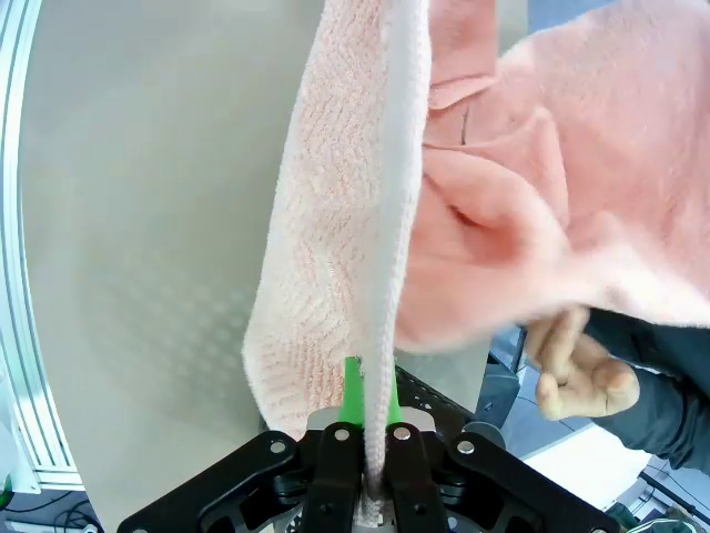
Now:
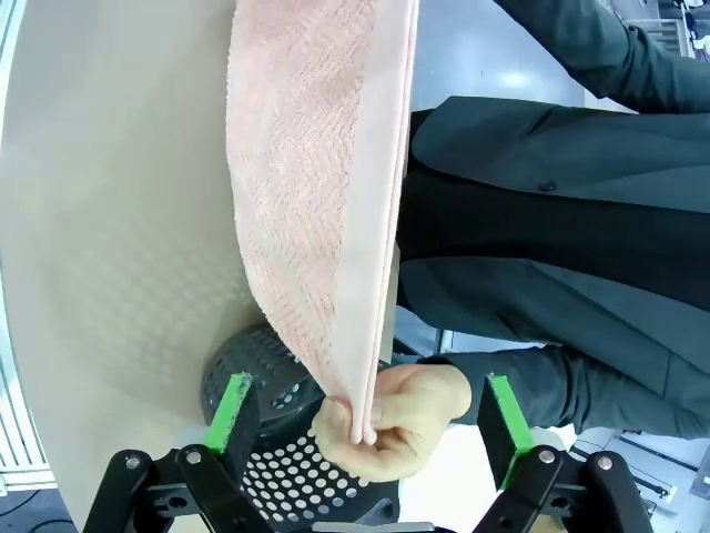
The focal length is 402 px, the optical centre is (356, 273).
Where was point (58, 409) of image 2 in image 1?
[91, 426]
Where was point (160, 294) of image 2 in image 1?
[214, 308]
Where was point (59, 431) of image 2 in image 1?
[92, 449]
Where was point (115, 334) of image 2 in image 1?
[159, 351]
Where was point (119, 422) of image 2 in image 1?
[161, 445]
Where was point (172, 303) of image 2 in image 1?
[229, 319]
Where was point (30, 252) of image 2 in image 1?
[58, 253]
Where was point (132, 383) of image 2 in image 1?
[178, 405]
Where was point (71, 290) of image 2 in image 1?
[106, 299]
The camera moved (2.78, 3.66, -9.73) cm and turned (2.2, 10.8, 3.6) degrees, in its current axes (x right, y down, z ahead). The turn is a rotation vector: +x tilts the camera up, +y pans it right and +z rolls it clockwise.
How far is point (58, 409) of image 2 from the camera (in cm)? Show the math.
Same point in image 1: (91, 426)
Lens distortion: too large to triangulate
Depth ≈ 40.1 cm
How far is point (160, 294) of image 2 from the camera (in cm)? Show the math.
Same point in image 1: (214, 308)
Lens distortion: too large to triangulate
Depth ≈ 46.5 cm
